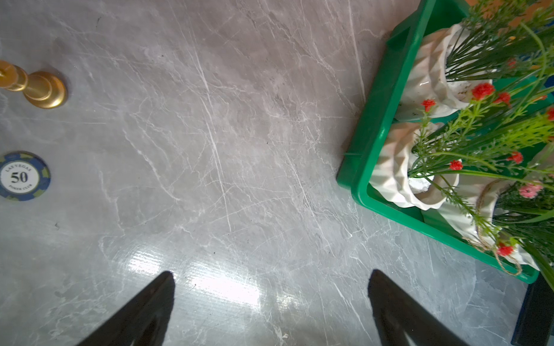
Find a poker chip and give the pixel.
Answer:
(21, 175)

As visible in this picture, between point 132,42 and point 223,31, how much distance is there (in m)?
0.089

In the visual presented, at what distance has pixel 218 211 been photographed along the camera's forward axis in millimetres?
230

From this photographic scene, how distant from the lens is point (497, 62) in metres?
0.179

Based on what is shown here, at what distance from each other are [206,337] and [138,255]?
4.81 inches

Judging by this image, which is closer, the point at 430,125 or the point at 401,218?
the point at 430,125

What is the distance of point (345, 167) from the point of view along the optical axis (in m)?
0.258

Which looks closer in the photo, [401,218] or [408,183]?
[408,183]

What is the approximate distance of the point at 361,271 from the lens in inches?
11.74

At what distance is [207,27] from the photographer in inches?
8.19

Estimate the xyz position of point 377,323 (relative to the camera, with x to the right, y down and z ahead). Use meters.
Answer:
(0.045, 0.063, 0.092)

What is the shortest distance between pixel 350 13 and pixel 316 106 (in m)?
0.122

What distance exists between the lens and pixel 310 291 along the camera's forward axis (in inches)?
10.84

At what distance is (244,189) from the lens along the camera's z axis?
23.6cm

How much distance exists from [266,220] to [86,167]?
0.190m

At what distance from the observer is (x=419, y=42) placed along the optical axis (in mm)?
213

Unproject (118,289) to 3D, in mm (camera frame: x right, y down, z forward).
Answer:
(-164, 113, 207)
